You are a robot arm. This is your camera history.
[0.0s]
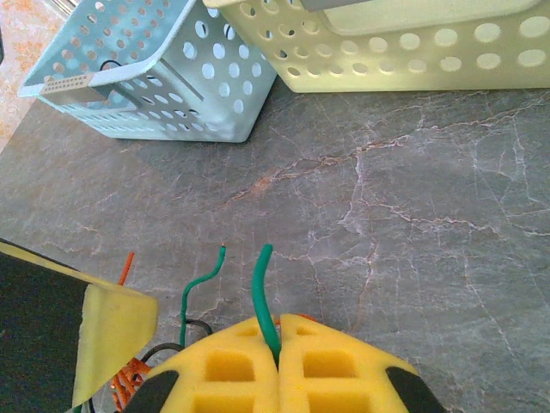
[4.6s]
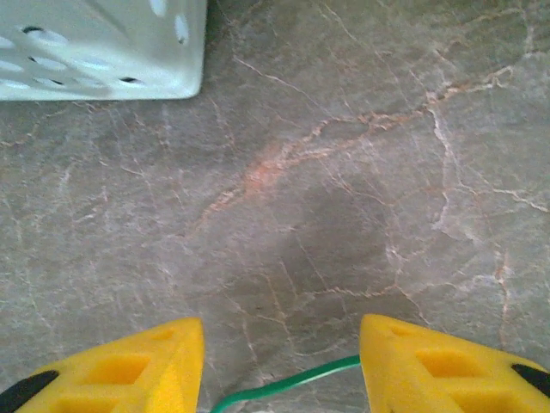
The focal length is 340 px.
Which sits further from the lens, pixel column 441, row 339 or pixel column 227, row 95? pixel column 227, row 95
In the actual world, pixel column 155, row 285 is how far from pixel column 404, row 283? roughly 9.0 cm
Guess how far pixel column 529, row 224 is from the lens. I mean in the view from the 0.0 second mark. roughly 12.7 cm
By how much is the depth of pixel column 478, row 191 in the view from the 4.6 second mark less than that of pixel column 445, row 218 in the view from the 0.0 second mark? 3.6 cm
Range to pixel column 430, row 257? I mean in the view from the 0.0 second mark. roughly 14.0 cm
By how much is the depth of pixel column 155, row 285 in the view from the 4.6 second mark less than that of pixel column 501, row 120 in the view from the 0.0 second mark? 2.2 cm
